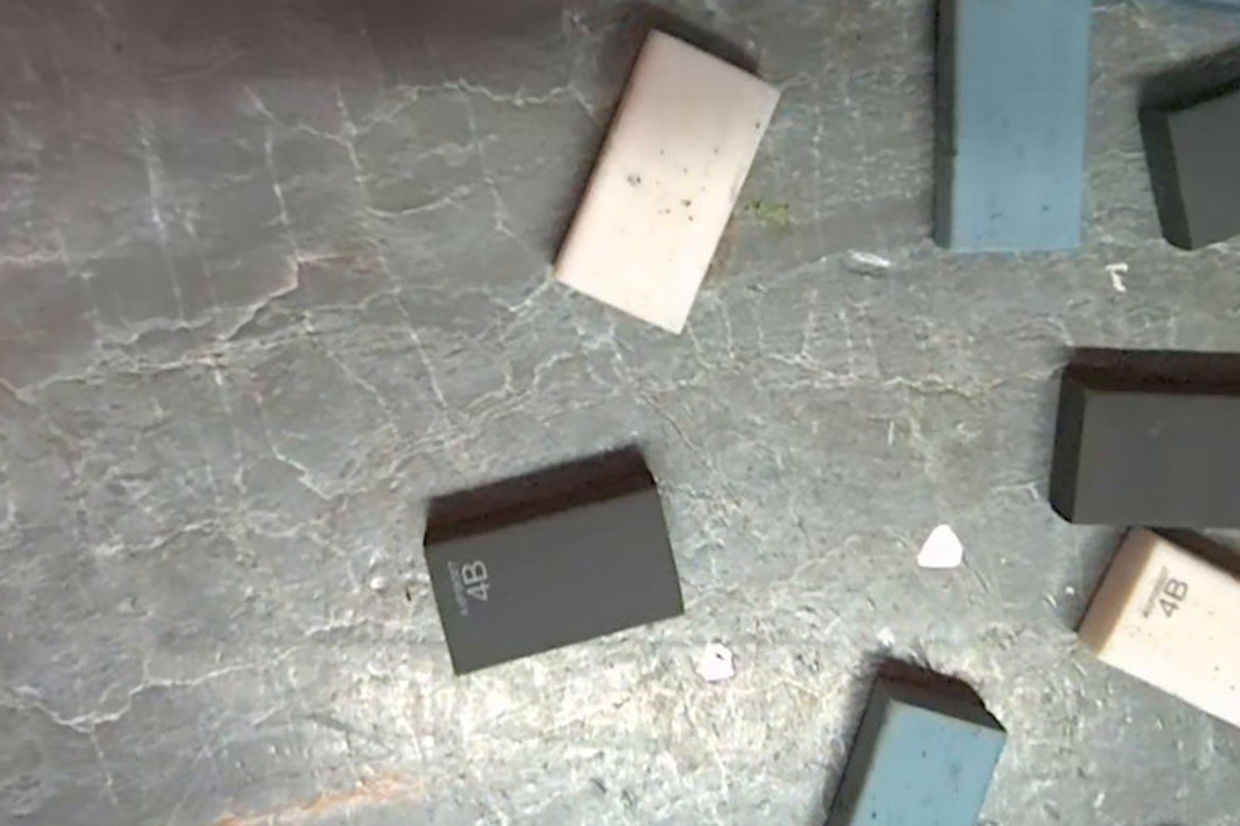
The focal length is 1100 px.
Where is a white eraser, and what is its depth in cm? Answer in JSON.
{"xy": [687, 127], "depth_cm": 19.0}
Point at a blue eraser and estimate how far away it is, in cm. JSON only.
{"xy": [1012, 25], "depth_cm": 19.1}
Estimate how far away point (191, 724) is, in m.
0.208
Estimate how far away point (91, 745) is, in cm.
20.7
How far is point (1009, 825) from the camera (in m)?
0.223
